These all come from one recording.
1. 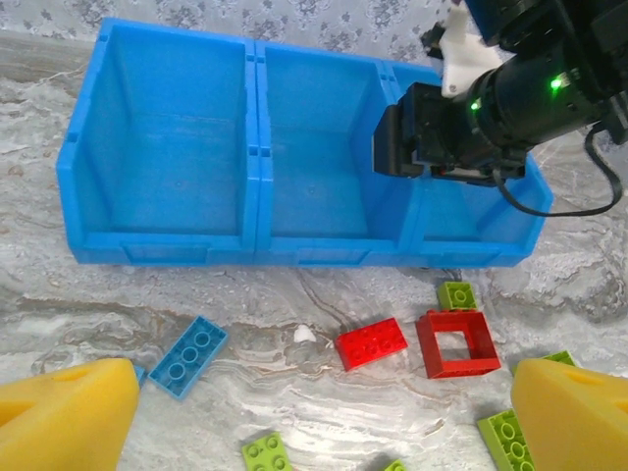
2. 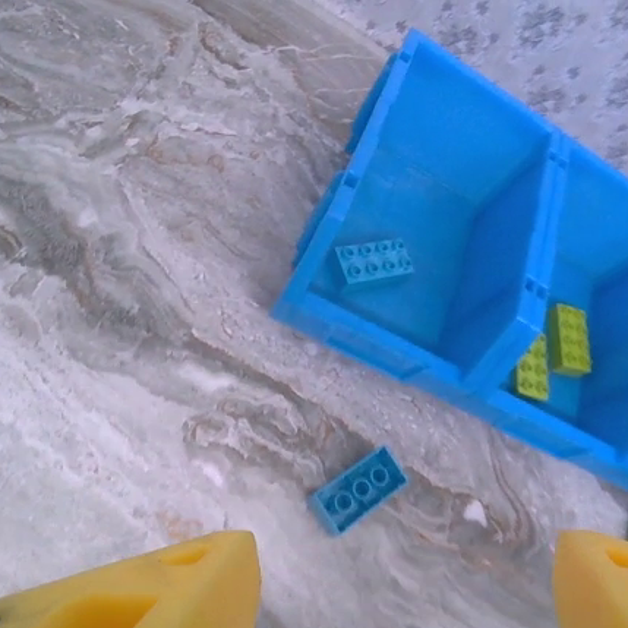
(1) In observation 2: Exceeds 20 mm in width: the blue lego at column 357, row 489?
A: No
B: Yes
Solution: B
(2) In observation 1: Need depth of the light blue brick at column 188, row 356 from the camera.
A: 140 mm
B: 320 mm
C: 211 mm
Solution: B
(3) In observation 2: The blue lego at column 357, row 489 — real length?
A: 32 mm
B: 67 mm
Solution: B
